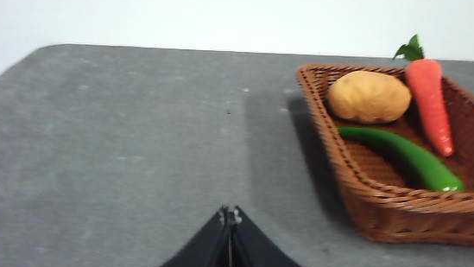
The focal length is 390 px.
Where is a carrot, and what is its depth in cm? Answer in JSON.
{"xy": [430, 104], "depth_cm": 44.8}
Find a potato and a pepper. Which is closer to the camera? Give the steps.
Potato: at (368, 96), depth ≈ 44.9 cm
Pepper: at (402, 157), depth ≈ 37.0 cm
Comparison: 37.0 < 44.9
Answer: pepper
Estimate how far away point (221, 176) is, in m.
0.386
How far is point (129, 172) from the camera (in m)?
0.383
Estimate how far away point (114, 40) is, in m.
0.732
